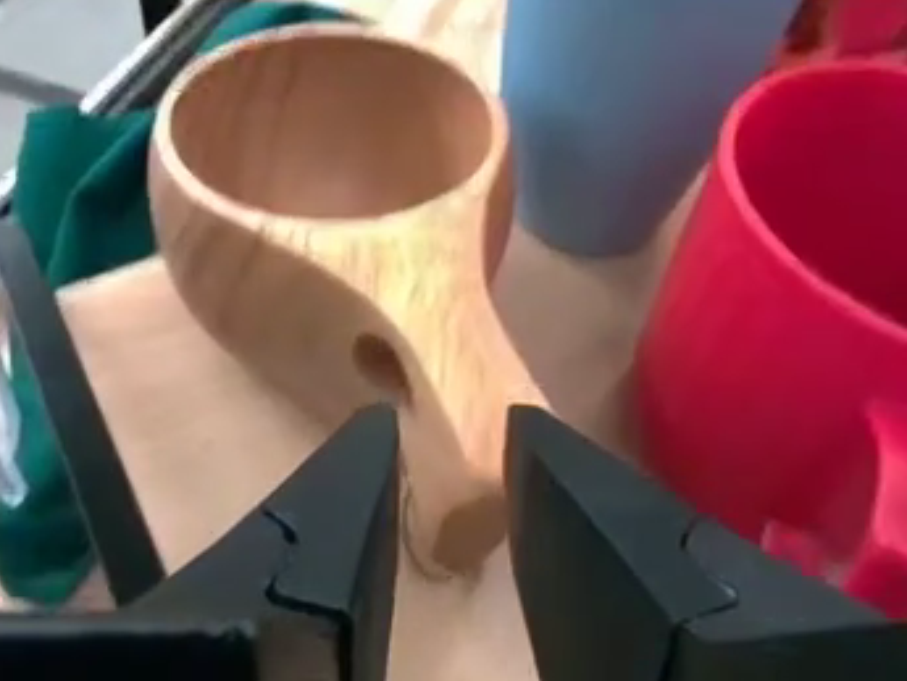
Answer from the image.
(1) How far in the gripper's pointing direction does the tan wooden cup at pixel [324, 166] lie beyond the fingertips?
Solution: 0.158 m ahead.
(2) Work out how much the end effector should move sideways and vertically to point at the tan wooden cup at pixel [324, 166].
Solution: You'd go 0.029 m to the left and 0.005 m up.
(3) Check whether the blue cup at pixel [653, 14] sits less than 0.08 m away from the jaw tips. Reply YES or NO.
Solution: NO
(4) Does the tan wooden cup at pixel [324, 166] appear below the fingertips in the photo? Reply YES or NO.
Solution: NO.
